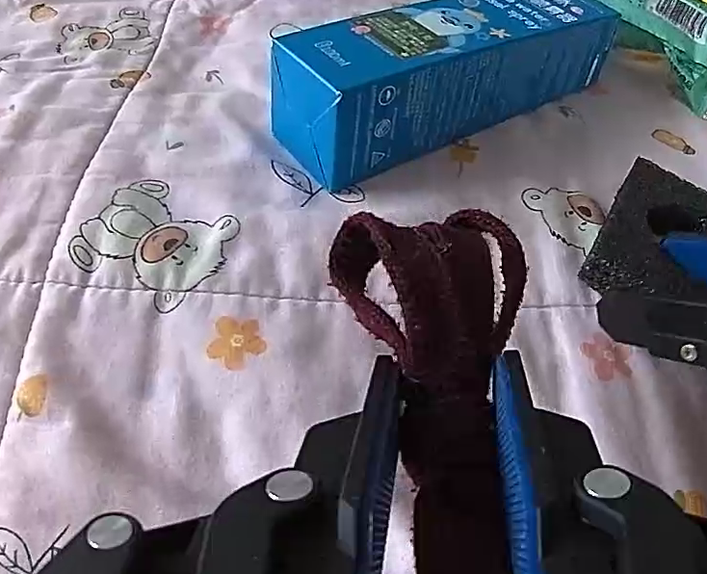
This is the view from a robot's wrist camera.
Could you estimate how much farther point (110, 4) is from the camera than point (438, 467)? Reply in plain English.
7.4 inches, approximately.
does point (516, 463) sit further than 2.1 inches away from the lens
yep
From the camera's point of view, is point (425, 161) or point (192, 306) farther away? Reply in plain English.
Point (425, 161), it's more distant.
By what amount is point (94, 392) deeper than point (652, 565)? Reply in plain English.
It's 4.0 inches farther away.
Find the distance between point (438, 467) and point (192, 306). Reply in plain English.
Approximately 4.0 inches.
